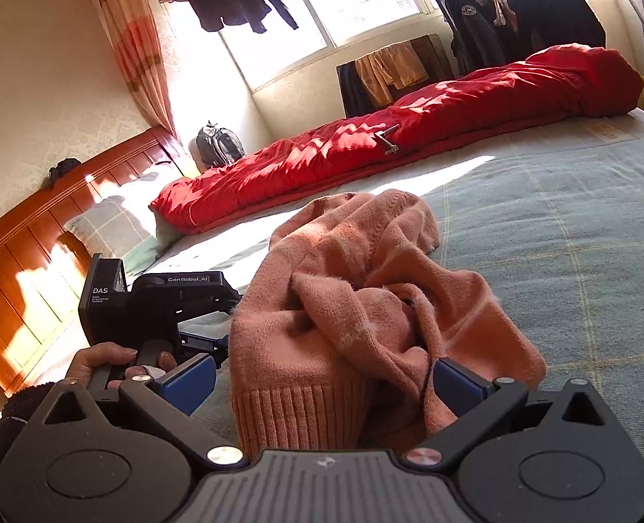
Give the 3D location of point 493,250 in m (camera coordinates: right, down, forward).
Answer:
(0.203, -0.015, 0.365)

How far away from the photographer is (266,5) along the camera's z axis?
5.829ft

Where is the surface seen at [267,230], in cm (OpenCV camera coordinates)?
(-13.9, -8.1, 86.1)

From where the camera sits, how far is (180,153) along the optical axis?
68.45 inches

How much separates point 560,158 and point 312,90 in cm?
234.1

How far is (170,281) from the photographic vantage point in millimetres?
262

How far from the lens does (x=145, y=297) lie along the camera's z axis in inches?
9.90

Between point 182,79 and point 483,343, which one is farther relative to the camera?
point 182,79

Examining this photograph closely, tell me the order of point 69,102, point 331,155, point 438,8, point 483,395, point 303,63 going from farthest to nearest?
point 303,63 → point 438,8 → point 69,102 → point 331,155 → point 483,395

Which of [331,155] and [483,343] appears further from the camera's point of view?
[331,155]

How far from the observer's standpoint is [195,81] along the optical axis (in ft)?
6.738

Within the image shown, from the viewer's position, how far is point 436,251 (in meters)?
0.419

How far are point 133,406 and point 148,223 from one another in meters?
1.417

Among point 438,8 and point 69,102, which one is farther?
point 438,8

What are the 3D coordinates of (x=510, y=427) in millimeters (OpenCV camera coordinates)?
(49, 42, 70)

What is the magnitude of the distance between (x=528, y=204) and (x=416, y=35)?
2207 millimetres

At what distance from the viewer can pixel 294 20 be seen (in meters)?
2.001

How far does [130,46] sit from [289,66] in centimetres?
134.1

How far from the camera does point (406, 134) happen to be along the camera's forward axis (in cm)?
82.3

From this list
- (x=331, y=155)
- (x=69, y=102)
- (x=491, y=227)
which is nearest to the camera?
(x=491, y=227)

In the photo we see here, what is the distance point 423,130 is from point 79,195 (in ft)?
4.493

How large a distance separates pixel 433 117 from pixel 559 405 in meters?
0.846

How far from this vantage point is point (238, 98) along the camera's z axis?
2.476m
